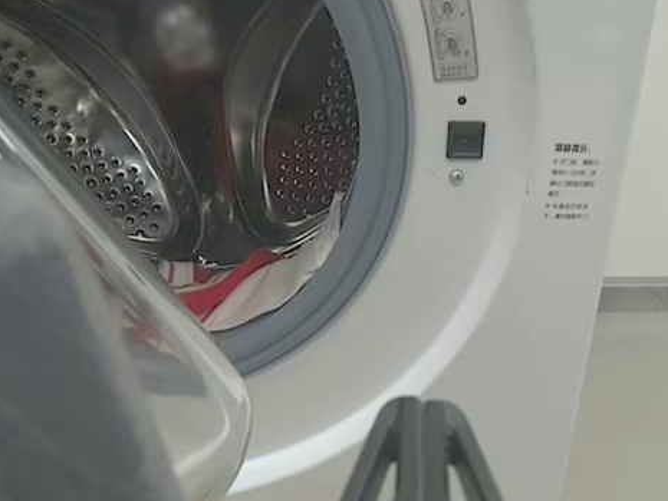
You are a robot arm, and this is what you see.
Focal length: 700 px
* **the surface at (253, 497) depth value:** 19 in
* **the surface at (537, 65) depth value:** 15 in
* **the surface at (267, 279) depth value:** 20 in
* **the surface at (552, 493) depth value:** 20 in
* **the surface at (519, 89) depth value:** 16 in
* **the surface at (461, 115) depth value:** 16 in
